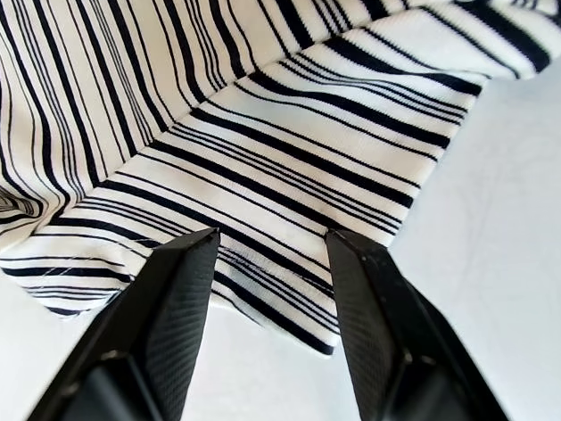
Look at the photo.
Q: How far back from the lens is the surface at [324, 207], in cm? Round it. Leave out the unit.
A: 10
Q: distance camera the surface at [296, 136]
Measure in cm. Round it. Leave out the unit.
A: 11
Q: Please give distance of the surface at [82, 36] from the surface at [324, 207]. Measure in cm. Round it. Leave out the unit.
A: 13
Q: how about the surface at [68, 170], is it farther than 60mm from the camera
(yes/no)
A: Yes.
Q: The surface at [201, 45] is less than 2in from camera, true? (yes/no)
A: No.
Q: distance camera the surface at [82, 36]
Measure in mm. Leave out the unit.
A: 125
